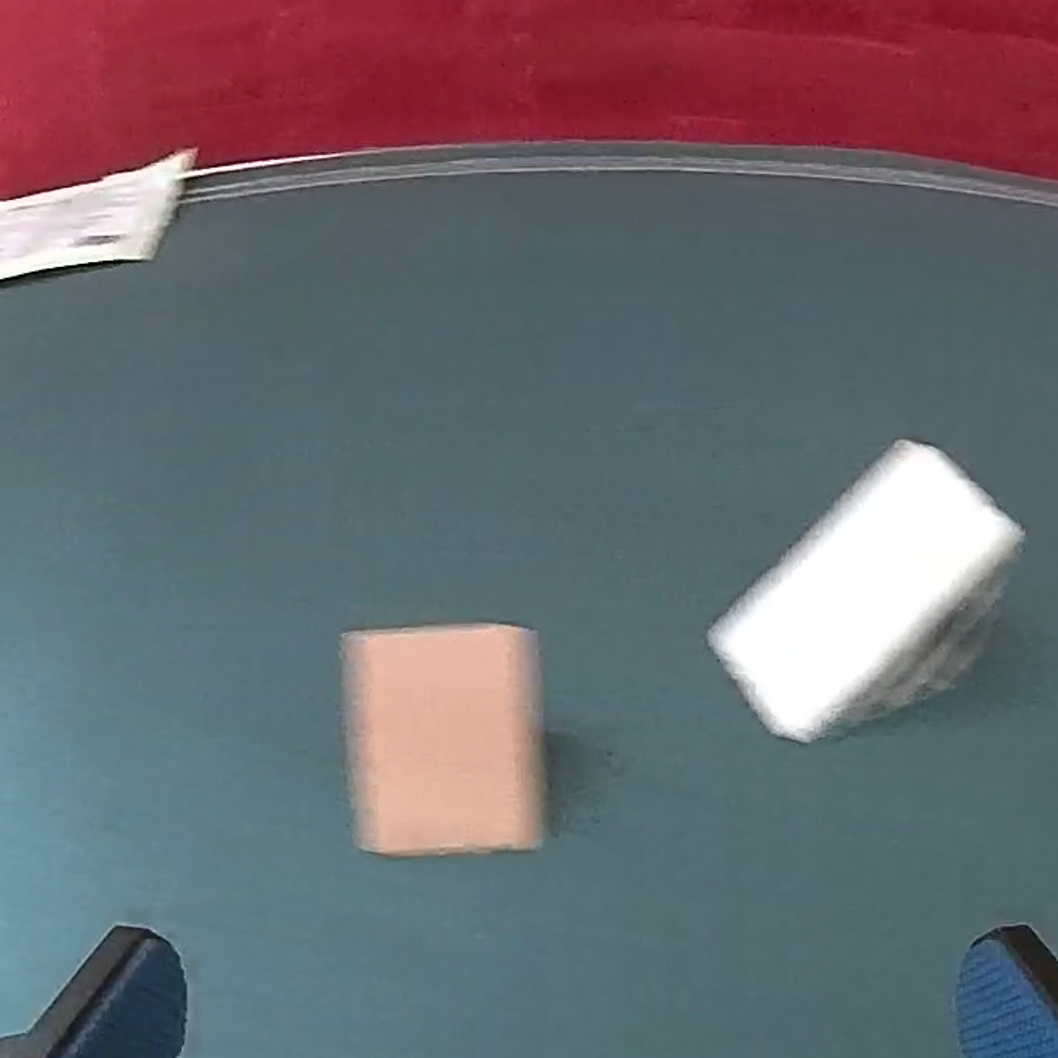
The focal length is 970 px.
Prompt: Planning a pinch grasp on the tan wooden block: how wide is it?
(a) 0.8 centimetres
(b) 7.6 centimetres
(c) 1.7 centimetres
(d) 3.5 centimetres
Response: (d) 3.5 centimetres

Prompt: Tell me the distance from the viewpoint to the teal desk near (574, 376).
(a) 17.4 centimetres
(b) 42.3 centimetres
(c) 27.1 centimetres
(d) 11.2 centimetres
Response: (c) 27.1 centimetres

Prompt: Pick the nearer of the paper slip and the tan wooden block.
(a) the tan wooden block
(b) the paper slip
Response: (a) the tan wooden block

